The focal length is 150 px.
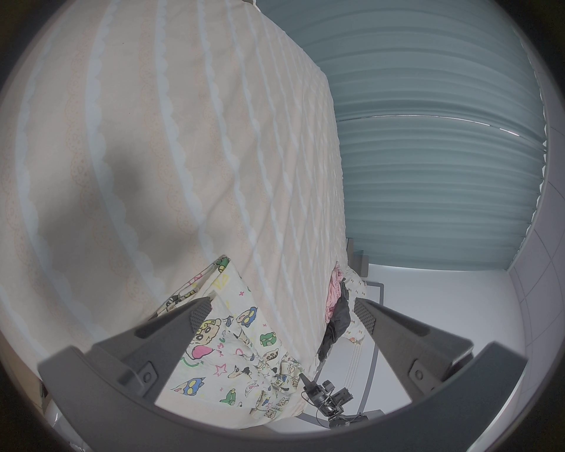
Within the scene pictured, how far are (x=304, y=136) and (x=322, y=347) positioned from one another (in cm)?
117.6

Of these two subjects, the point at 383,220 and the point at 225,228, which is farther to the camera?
the point at 383,220

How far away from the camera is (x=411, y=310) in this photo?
3.749 feet

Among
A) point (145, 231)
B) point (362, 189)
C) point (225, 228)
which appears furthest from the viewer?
point (362, 189)

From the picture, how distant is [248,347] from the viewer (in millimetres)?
214

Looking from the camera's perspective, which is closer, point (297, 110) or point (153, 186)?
point (153, 186)

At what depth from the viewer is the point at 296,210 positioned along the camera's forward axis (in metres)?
0.394

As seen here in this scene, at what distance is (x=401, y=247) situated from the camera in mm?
1450

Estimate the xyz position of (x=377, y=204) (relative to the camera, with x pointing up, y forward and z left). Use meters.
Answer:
(0.209, 1.327, -0.929)

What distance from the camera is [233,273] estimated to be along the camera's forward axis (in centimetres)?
19.6

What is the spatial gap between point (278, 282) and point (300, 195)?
23.3cm

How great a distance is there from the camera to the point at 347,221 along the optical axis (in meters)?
1.604

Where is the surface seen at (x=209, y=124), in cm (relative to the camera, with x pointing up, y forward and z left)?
(13.1, 16.4, 9.3)

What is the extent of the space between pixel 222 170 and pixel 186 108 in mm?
92

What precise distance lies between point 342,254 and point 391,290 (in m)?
0.901

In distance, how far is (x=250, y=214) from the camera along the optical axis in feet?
0.807

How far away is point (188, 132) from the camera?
141 millimetres

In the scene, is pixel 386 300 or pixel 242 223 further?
pixel 386 300

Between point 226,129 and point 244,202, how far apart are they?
0.366ft

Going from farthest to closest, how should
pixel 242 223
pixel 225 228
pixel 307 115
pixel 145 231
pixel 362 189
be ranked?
pixel 362 189, pixel 307 115, pixel 242 223, pixel 225 228, pixel 145 231

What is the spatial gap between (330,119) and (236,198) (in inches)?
34.14

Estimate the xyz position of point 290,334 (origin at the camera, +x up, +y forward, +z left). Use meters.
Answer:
(-0.329, 0.405, -0.026)

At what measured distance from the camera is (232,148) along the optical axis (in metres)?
0.201
